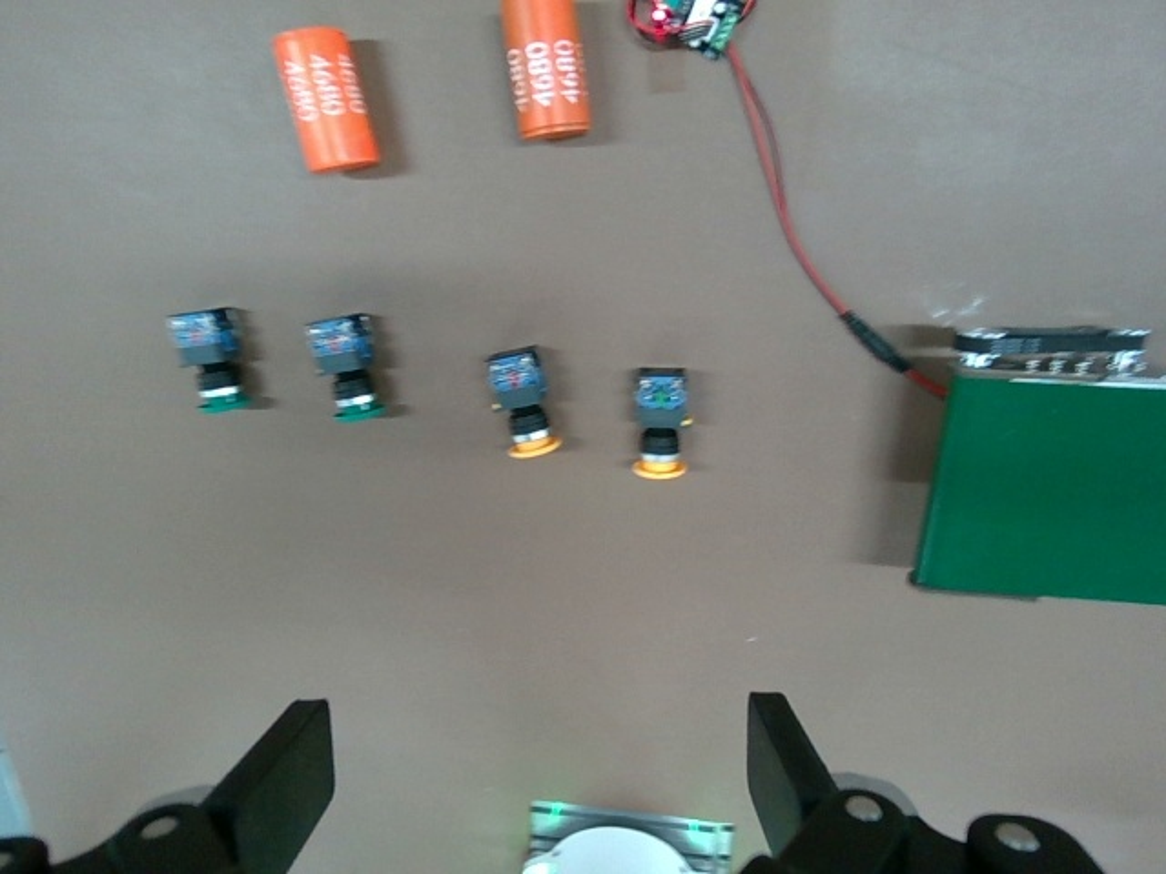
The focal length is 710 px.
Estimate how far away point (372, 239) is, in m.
0.514
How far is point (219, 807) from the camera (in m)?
0.113
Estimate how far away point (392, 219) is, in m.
0.507
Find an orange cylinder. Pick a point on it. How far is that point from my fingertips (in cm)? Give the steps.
Where the fingertips would meet: pixel (544, 711), depth ~ 16.4 cm
Orange cylinder: pixel (314, 55), depth ~ 43.8 cm
Ahead = object depth - fingertip depth = 43.8 - 16.4 = 27.4 cm
Right of the fingertips ~ -16.2 cm
Down from the fingertips ~ -30.6 cm
Total distance = sqrt(ahead**2 + right**2 + down**2) = sqrt(27.4**2 + (-16.2)**2 + (-30.6)**2) = 44.2 cm
